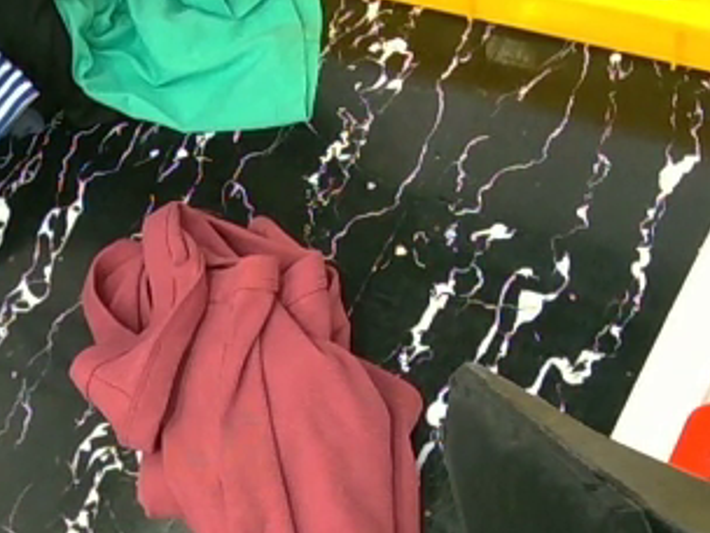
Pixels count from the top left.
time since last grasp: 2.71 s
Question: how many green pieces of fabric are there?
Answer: just one

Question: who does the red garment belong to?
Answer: can't tell from the photo

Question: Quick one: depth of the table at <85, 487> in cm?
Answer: The camera is separated from the table at <85, 487> by 52.6 cm.

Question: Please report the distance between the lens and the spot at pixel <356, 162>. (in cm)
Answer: The spot at pixel <356, 162> has a depth from the camera of 58.0 cm.

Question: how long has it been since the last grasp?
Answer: 2.71 s

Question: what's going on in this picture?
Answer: a crumpled red garment and some other fabric lie on a black marble-patterned surface, with a yellow object along the top edge and a dark gripper finger at the bottom.

